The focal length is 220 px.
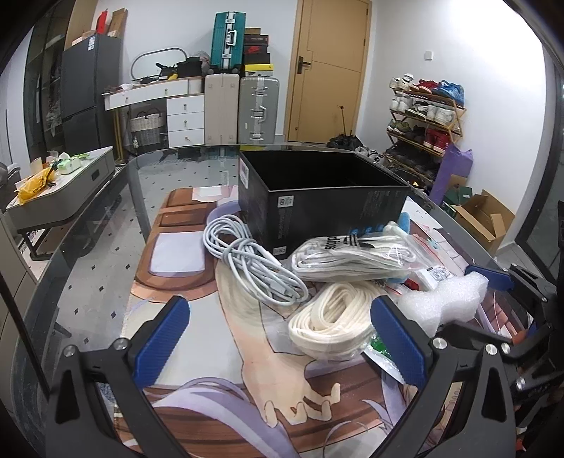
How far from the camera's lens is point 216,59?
1.341 metres

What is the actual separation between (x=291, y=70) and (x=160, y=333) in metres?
2.585

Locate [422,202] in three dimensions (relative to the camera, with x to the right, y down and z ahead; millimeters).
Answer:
(305, -70, 393)

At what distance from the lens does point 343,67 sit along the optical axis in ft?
6.297

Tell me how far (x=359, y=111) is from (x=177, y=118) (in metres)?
2.130

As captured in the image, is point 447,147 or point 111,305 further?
point 447,147

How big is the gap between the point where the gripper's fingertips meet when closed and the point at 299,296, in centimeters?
2.6

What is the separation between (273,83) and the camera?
1548 millimetres

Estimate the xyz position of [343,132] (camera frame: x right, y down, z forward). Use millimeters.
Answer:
(796, -1297, 2471)

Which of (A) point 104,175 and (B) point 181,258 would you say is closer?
(B) point 181,258

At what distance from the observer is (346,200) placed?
0.610 ft

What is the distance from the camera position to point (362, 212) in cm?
20.0

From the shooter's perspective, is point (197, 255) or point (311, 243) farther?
point (197, 255)

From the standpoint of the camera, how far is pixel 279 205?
17.0 centimetres

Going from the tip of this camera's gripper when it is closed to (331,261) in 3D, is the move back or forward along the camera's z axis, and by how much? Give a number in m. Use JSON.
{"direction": "forward", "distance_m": 0.024}

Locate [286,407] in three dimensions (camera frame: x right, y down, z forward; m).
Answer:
(0.003, 0.107, 0.103)

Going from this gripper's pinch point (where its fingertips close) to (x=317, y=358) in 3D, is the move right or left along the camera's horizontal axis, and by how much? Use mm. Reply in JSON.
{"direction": "right", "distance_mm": 24}

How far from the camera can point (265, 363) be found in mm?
128

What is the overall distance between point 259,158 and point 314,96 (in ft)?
7.977

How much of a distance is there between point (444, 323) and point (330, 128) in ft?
8.914

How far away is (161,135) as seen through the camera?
1.665 m

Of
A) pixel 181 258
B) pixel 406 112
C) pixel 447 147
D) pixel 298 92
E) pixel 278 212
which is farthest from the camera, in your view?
pixel 298 92

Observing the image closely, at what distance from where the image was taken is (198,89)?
4.857 ft

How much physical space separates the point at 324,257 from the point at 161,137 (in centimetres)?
212.4

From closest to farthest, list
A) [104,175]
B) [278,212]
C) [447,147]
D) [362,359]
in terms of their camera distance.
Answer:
[362,359], [278,212], [104,175], [447,147]

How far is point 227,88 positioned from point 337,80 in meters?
1.367

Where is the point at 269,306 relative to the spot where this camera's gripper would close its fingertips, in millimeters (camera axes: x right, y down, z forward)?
(-9, 23, 37)
